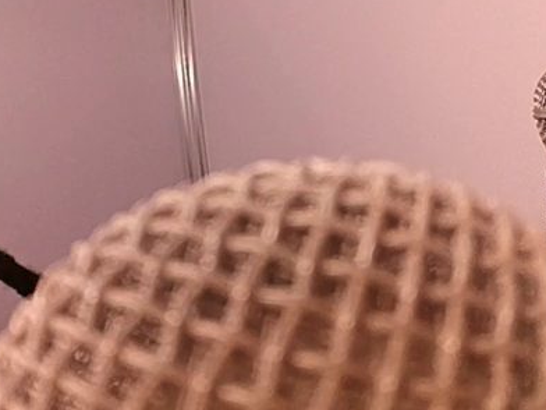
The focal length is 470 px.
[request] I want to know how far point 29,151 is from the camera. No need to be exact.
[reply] Around 57 centimetres.
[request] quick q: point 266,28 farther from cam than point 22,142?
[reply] Yes.
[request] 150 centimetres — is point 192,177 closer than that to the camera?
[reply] Yes.
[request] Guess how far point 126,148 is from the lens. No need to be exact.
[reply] Around 71 centimetres.
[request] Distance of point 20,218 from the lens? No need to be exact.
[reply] Around 56 centimetres.
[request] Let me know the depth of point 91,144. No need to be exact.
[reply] Around 66 centimetres.
